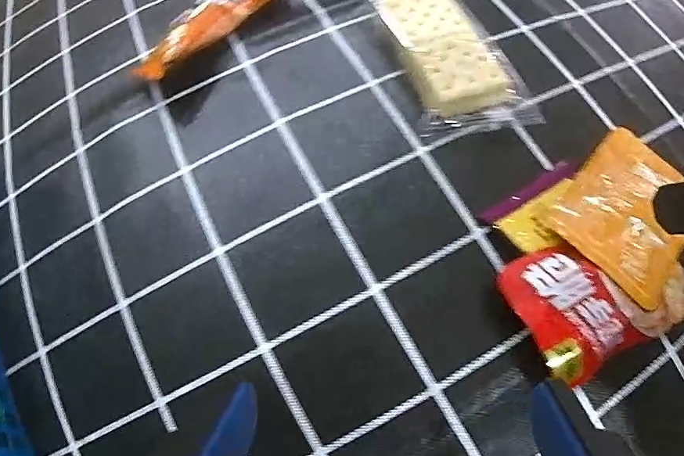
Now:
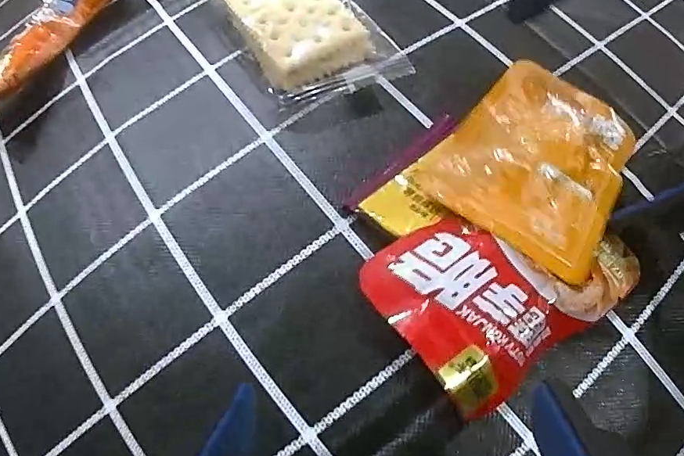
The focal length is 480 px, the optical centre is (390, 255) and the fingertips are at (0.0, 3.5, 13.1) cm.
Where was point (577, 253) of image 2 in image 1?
[651, 286]
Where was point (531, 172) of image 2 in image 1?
[624, 221]
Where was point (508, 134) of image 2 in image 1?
[608, 188]
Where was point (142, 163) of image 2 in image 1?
[310, 151]
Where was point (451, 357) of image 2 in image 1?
[555, 344]
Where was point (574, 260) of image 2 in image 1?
[647, 291]
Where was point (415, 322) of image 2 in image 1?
[535, 316]
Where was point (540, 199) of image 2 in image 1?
[629, 243]
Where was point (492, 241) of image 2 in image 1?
[593, 267]
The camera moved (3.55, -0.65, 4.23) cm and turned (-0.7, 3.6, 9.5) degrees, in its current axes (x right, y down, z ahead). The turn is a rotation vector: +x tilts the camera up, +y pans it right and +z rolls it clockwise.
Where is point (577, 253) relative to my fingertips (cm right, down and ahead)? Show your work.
In image 1: (651, 286)
Lens distortion: too large to triangulate
Depth by eye ≈ 13.5 cm
Right of the camera ≈ 5.5 cm
Down from the camera ≈ -0.1 cm
Offset = (right, down, depth) − fingertips = (5.5, -0.1, 13.5) − (0.0, 3.5, 13.1) = (5.5, -3.6, 0.4) cm
Would the fingertips close on that exact spot? no
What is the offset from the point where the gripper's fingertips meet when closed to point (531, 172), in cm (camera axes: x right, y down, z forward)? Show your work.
In image 1: (624, 221)
Lens distortion: too large to triangulate
Depth by eye ≈ 14.5 cm
Right of the camera ≈ 4.4 cm
Down from the camera ≈ -2.6 cm
Offset = (right, down, depth) − fingertips = (4.4, -2.6, 14.5) − (0.0, 3.5, 13.1) = (4.4, -6.1, 1.4) cm
Would the fingertips close on that exact spot? no
